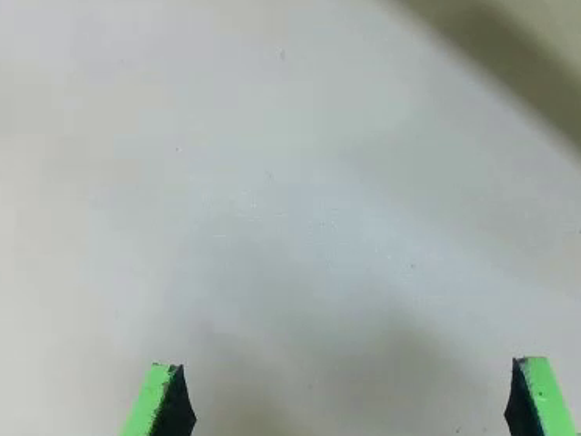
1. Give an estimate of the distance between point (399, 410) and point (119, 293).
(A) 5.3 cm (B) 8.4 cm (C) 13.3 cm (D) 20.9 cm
(C)
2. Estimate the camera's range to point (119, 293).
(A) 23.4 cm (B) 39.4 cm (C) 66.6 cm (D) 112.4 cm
(A)
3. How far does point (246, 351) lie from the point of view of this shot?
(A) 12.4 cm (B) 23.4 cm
(B)
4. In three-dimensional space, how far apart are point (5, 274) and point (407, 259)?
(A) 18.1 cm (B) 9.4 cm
(A)
